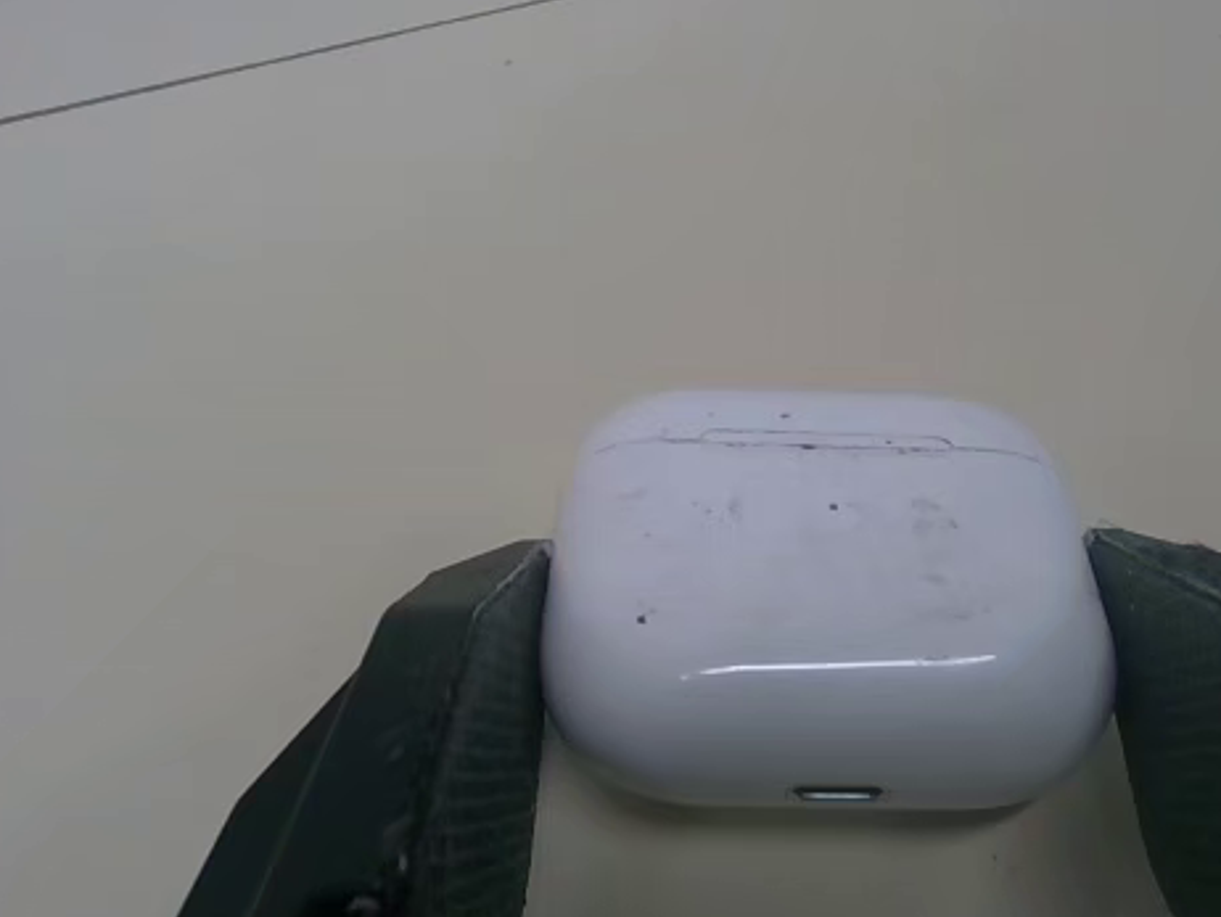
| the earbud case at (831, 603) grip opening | 4.8 centimetres. |
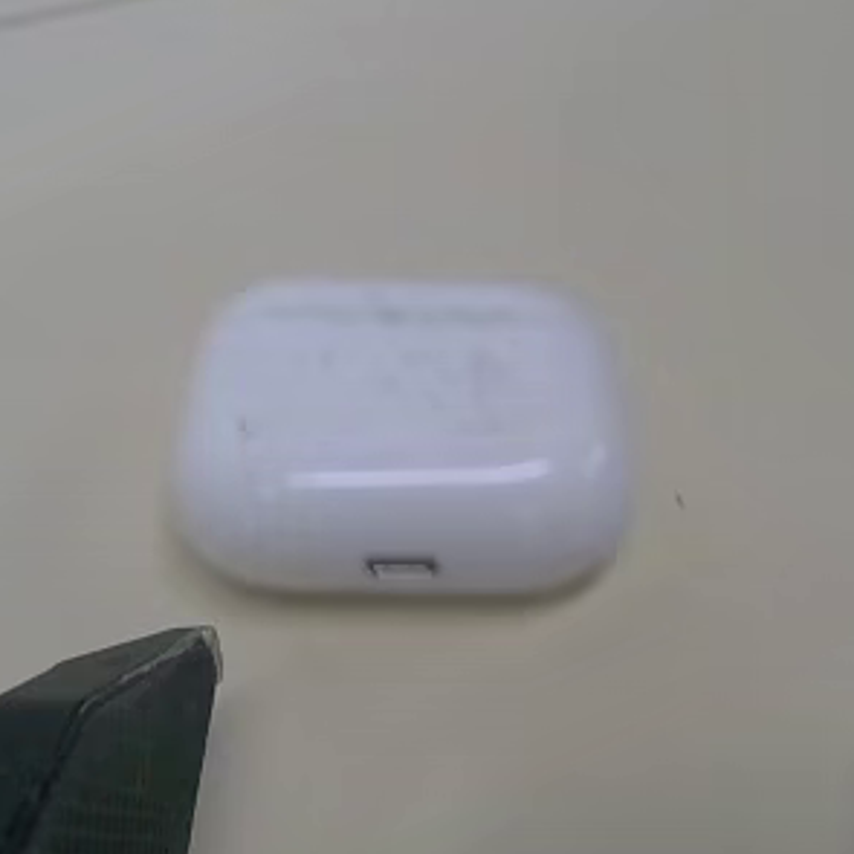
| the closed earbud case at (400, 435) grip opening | 5.1 centimetres. |
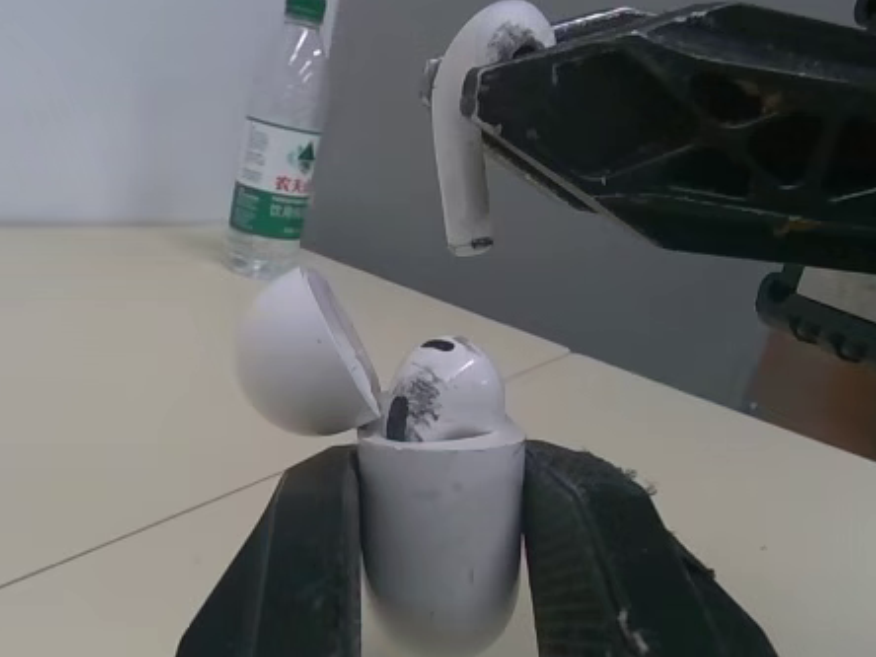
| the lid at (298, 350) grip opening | 1.5 centimetres. |
